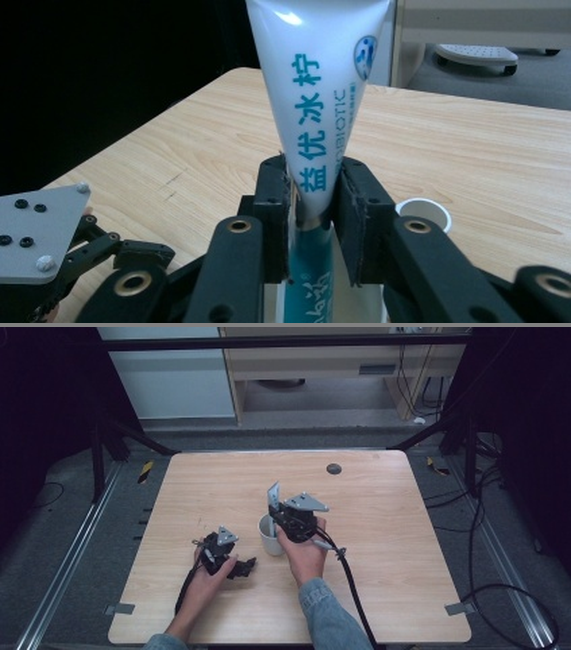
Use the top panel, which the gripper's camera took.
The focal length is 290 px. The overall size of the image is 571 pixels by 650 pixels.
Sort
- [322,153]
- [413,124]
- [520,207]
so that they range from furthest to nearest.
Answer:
[413,124] → [520,207] → [322,153]

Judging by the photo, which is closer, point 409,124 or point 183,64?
point 409,124

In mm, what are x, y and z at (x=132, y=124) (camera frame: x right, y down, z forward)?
(-765, -185, 1465)

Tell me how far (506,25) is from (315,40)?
4.513 ft

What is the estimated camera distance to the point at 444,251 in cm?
6.1

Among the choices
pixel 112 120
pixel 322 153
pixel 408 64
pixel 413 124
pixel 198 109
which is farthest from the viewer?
pixel 408 64

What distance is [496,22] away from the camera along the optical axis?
3.562 ft

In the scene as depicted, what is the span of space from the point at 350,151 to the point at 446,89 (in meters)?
1.504

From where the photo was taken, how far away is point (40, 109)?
1.116 metres

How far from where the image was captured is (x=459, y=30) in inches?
45.71

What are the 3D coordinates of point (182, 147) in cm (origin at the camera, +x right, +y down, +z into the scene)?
(-13.3, -1.8, 38.1)

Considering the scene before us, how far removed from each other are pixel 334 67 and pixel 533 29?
138.0cm

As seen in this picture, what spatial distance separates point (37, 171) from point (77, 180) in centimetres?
109.9

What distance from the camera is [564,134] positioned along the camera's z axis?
29.7 centimetres

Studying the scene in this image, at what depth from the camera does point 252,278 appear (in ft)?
0.179

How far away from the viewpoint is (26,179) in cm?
114.8

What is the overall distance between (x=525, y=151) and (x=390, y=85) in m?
1.257

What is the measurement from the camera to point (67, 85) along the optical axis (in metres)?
1.171

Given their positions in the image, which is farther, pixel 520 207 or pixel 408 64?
pixel 408 64

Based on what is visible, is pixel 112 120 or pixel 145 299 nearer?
pixel 145 299

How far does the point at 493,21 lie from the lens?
1087 mm

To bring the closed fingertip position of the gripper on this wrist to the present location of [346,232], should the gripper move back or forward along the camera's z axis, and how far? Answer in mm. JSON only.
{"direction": "back", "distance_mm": 28}

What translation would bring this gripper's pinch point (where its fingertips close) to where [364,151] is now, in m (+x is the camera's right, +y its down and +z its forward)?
(0.078, -0.017, 0.208)

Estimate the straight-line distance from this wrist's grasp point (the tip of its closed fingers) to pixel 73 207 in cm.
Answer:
12.4

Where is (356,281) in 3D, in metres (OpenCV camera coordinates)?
(0.020, 0.033, 0.080)

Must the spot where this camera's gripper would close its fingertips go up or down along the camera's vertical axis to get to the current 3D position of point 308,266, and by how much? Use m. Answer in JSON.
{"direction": "down", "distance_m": 0.027}

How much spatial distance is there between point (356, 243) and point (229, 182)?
249 millimetres
